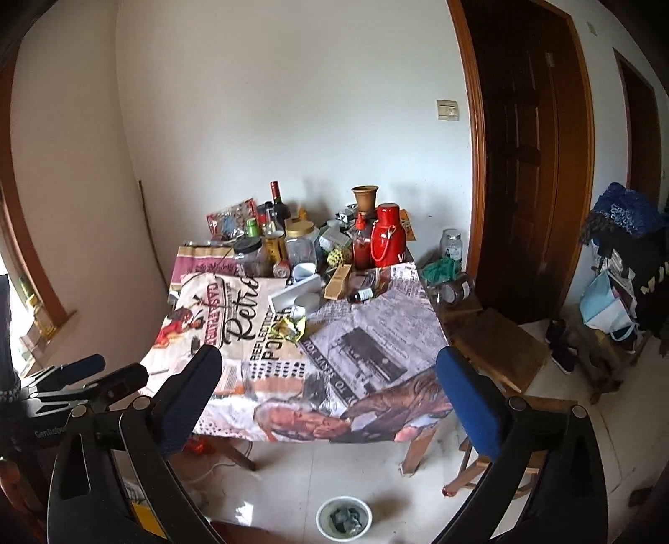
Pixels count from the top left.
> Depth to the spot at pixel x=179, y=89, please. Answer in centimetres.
70.4
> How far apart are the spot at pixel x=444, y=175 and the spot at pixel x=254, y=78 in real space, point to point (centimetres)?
81.7
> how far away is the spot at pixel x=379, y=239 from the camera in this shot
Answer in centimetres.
69.3
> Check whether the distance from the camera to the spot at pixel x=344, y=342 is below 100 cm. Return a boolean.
True
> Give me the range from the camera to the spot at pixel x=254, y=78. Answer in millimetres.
709
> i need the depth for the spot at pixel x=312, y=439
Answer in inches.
19.2
